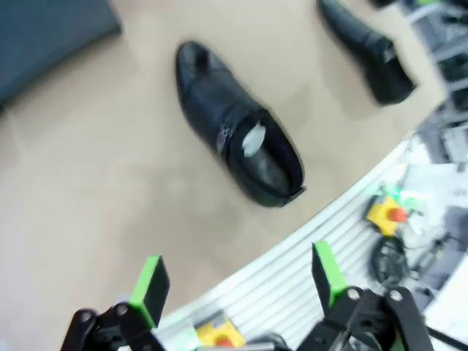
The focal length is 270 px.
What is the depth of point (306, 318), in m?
0.575
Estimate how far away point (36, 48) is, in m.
0.252
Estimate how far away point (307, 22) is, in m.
0.444
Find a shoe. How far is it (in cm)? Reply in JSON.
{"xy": [238, 128], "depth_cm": 30.7}
